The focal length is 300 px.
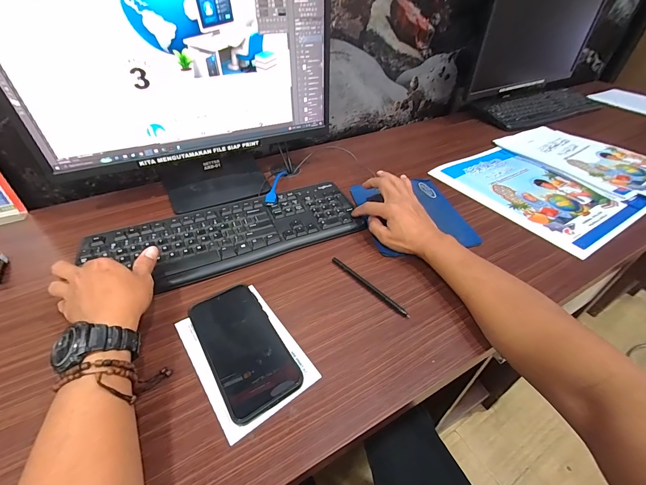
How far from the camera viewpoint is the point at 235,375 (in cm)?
31.7

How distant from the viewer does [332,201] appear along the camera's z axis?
55.0 cm

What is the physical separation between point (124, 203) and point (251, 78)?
34.7cm

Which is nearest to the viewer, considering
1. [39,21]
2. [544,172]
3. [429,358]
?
[429,358]

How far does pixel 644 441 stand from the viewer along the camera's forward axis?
0.783ft

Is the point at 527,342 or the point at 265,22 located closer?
the point at 527,342

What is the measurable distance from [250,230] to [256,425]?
0.284 metres

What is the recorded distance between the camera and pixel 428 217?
0.459 metres

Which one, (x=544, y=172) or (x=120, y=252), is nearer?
(x=120, y=252)

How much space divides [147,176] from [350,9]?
0.575 metres

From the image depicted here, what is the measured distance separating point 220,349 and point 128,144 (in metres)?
0.392

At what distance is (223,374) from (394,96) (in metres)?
0.821

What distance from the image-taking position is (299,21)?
1.671 feet

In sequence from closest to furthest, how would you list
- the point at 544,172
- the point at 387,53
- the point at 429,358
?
the point at 429,358, the point at 544,172, the point at 387,53

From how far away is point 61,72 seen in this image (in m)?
0.423

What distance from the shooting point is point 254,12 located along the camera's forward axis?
47.6 centimetres

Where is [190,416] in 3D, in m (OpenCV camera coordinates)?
(-0.133, 0.175, 0.301)

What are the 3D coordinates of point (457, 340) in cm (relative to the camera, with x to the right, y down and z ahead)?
(16.3, 11.9, 36.5)

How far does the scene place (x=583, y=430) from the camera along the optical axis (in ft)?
0.899

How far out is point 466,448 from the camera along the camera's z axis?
93.9cm

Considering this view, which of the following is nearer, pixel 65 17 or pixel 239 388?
pixel 239 388

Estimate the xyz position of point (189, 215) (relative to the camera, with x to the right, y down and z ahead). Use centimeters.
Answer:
(-23.0, -4.7, 51.9)
